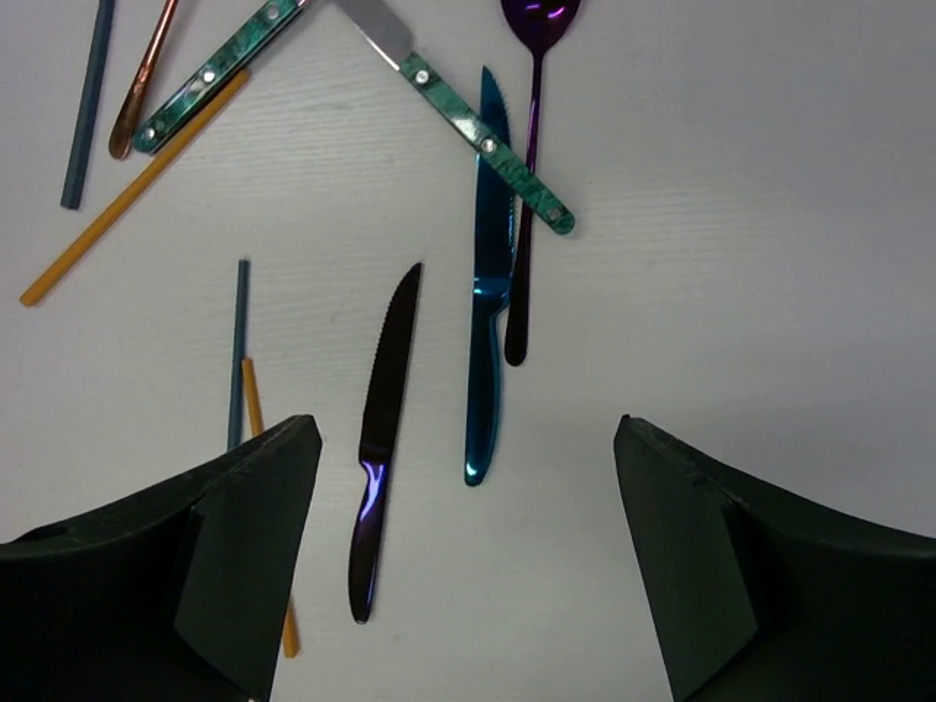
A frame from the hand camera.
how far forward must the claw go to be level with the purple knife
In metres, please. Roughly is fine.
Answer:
0.09
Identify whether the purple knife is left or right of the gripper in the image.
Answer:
left
